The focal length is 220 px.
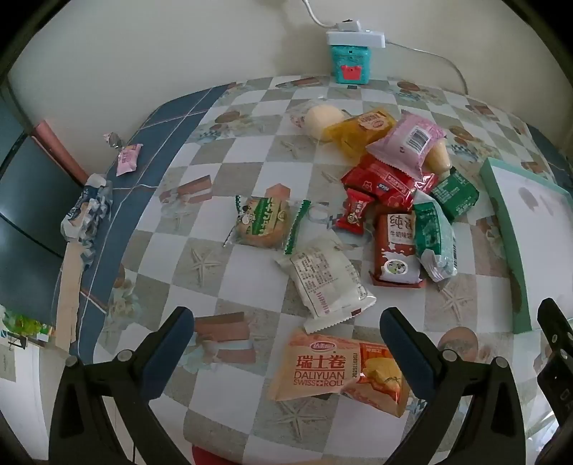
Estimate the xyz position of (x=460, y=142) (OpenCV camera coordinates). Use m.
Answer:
(0.278, -0.164, 0.239)

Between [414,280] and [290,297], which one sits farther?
[290,297]

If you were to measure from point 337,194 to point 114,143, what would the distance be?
1.547 feet

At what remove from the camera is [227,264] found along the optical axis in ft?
0.73

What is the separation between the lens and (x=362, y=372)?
0.12m

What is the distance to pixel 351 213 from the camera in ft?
0.67

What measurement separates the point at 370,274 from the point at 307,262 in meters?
0.06

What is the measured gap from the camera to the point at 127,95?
1.563ft

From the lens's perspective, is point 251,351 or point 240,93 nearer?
point 251,351

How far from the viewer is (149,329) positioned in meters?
0.20

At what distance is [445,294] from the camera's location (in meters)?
0.17

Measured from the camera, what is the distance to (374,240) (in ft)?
0.67

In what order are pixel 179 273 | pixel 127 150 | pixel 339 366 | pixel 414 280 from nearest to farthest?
pixel 339 366, pixel 414 280, pixel 179 273, pixel 127 150

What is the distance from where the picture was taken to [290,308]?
0.19 metres

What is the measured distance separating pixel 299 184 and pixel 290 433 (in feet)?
0.85

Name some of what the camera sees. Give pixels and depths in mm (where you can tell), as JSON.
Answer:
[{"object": "small pink packet", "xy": [127, 159], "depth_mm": 338}, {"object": "pink pack", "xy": [408, 140], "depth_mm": 170}, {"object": "green-and-clear biscuit pack", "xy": [261, 222]}, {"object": "white packet", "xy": [330, 279], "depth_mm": 178}, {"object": "white power strip", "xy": [356, 40]}, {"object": "orange Swiss roll pack", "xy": [333, 372], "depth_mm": 128}]

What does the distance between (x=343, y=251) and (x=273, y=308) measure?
0.278 feet

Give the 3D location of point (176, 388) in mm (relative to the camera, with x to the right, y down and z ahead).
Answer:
(-112, 147, 170)
